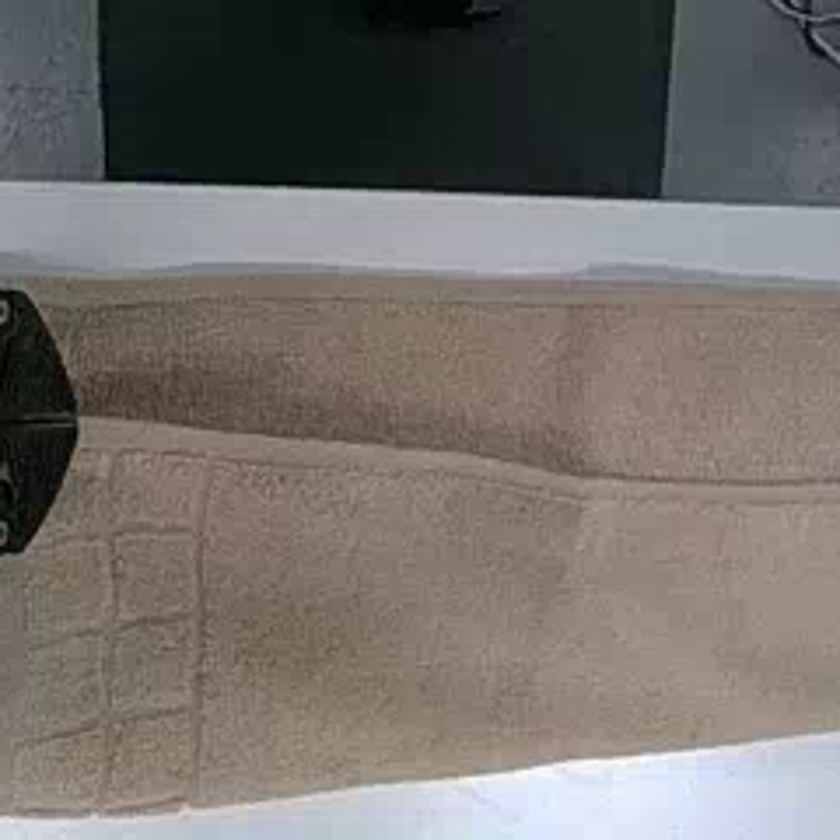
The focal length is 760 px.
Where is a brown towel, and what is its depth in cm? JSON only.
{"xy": [677, 533], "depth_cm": 32.6}
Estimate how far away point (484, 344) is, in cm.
29.1
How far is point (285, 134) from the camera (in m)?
0.71
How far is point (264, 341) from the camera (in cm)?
26.8
